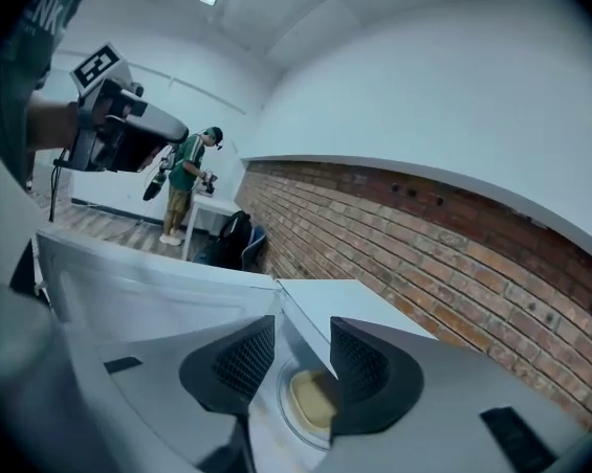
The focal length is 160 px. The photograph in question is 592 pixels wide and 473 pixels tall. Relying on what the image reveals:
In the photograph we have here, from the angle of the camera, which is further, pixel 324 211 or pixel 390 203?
pixel 324 211

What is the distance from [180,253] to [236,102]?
7.791ft

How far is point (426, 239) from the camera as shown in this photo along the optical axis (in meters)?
0.47

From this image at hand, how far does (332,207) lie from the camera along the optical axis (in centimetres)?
86.2

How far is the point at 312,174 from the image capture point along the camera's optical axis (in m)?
1.07

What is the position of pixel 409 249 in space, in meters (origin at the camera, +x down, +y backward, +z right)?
(0.050, -0.517, 0.430)

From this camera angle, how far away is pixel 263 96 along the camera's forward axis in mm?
2079

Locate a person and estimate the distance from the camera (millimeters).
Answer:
(189, 184), 1702 millimeters

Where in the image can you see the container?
[307,401]

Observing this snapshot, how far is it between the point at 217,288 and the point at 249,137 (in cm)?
265.9

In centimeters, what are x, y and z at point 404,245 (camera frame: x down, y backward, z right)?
(3.5, -53.2, 42.1)

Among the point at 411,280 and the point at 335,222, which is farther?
the point at 335,222

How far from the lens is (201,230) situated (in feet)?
8.19

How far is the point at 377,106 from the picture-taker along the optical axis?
577 mm

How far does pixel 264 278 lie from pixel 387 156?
613 millimetres

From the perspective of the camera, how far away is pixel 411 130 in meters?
0.45

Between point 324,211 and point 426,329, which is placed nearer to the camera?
point 426,329

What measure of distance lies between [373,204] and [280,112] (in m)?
1.58

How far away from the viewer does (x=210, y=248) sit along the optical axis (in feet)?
4.14
